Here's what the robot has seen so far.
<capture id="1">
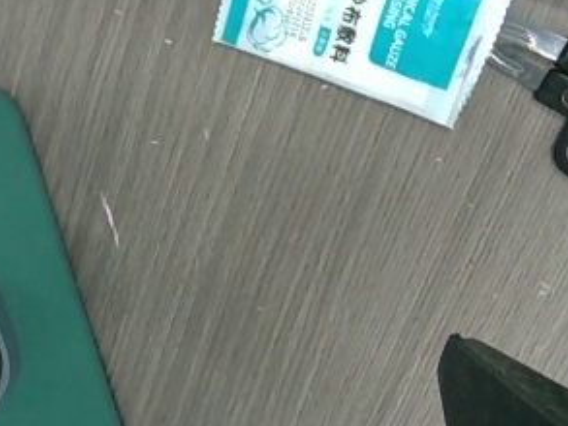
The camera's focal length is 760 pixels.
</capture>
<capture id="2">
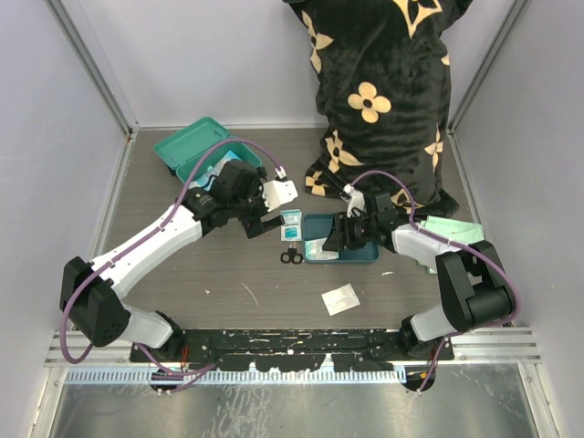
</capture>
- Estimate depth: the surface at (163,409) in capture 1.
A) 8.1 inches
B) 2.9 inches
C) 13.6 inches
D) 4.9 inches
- C
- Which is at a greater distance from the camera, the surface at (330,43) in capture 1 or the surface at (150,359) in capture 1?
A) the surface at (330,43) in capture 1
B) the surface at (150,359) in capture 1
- B
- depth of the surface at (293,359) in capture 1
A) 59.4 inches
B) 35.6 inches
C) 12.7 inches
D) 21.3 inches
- C
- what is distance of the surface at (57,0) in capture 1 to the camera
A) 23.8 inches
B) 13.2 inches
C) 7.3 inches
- B
